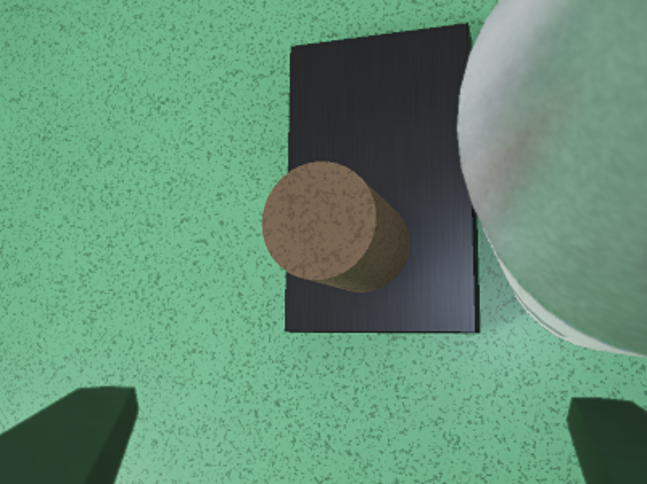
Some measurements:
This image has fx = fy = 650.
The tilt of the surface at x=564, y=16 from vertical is 24°.
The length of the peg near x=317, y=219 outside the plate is 47 mm.
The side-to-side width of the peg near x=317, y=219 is 32 mm.
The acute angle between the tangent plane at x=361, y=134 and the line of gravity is 90°.
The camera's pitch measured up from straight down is 20°.
